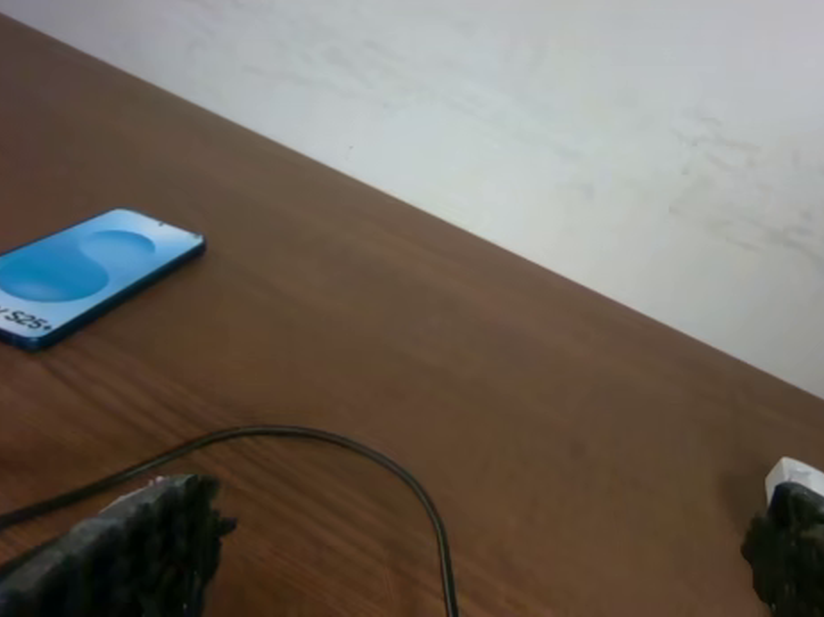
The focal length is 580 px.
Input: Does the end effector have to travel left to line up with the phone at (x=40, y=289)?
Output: yes
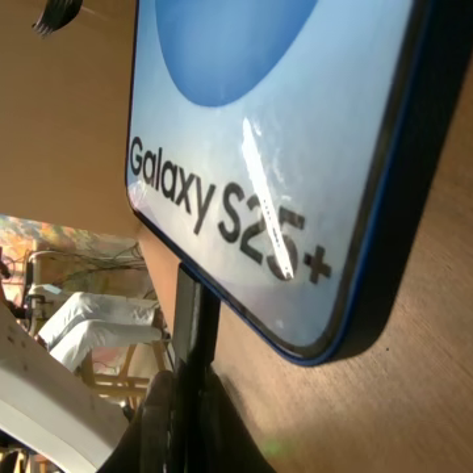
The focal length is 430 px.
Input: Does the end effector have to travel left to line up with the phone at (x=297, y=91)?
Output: no
